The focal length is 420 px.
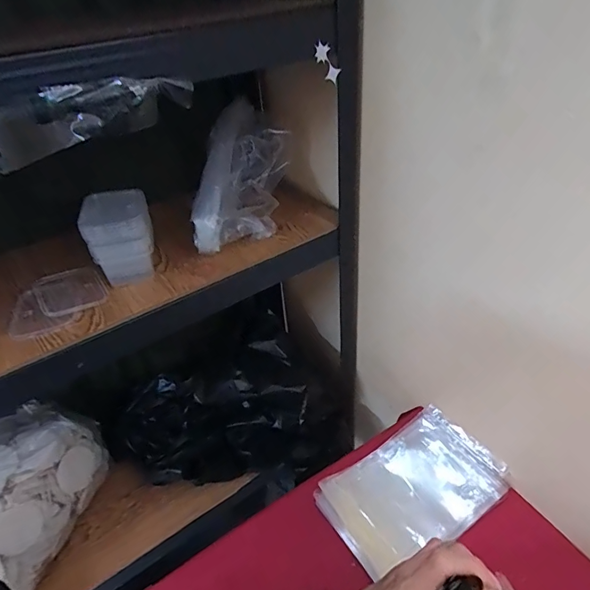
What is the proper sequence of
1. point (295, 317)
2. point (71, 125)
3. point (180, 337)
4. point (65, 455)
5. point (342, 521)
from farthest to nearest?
point (295, 317)
point (180, 337)
point (65, 455)
point (342, 521)
point (71, 125)

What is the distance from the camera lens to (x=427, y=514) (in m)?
0.605

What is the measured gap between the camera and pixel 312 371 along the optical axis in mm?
908

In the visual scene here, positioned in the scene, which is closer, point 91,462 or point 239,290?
point 239,290

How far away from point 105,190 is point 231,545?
538 millimetres

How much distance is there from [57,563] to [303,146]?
881 mm

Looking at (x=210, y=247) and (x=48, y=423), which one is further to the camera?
(x=48, y=423)

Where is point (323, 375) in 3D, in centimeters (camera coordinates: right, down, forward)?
(6.2, 17.4, 91.3)

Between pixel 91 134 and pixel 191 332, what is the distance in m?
0.527

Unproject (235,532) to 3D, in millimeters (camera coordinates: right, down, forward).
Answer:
(-85, 342, 608)

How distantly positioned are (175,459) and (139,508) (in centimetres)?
13.9

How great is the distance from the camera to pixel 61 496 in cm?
75.9

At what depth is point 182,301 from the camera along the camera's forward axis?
0.565m

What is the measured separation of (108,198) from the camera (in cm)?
61.7

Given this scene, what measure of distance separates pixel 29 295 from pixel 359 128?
1.713 ft

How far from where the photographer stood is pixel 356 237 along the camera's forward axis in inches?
28.05

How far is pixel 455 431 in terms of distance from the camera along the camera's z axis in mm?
676

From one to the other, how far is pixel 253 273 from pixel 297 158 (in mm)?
241

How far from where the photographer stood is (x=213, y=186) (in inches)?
23.39

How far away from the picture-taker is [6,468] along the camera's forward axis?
707 millimetres

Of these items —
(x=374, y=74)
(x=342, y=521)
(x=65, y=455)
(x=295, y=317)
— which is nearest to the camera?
(x=374, y=74)

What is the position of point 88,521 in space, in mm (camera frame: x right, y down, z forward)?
(-411, 452, 841)
